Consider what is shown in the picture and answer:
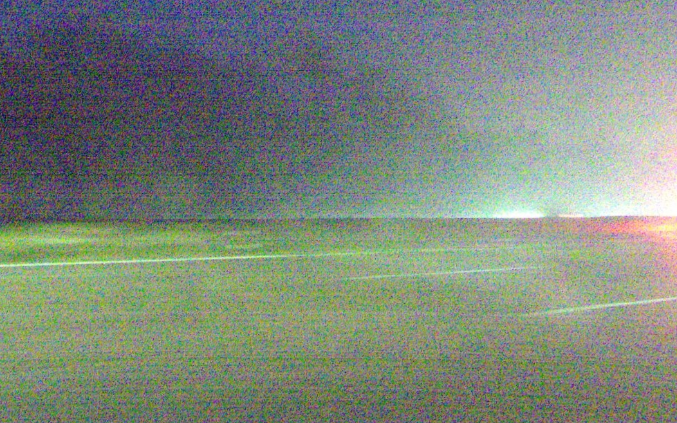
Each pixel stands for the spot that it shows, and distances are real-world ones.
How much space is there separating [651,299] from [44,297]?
9057 mm

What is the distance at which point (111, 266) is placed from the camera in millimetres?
11491

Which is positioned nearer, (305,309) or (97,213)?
(305,309)

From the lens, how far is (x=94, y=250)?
1336 centimetres

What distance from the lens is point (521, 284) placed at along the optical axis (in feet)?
36.4

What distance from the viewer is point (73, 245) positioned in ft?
43.4

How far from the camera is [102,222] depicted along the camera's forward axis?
13761mm

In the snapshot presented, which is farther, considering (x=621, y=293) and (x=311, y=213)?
(x=311, y=213)

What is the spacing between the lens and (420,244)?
19.3m

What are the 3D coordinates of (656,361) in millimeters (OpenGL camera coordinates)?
(2921, -1343, -6547)

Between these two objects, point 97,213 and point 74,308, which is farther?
point 97,213

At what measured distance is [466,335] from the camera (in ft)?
23.8

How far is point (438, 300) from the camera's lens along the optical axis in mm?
9452

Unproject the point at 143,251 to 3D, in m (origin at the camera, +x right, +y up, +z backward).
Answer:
(-4.50, -0.89, -14.12)

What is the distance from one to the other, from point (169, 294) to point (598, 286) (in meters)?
7.28

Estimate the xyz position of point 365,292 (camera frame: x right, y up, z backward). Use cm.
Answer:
(38, -118, -987)

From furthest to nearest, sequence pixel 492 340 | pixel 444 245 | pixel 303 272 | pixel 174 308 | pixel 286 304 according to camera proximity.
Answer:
pixel 444 245, pixel 303 272, pixel 286 304, pixel 174 308, pixel 492 340

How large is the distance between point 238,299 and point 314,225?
903 cm

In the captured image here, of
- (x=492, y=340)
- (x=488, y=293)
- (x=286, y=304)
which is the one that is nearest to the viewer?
(x=492, y=340)

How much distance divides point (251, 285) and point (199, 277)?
1.20m

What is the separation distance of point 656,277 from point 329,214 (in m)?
10.7

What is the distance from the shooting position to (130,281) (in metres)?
9.73

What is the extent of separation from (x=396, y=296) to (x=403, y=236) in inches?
397
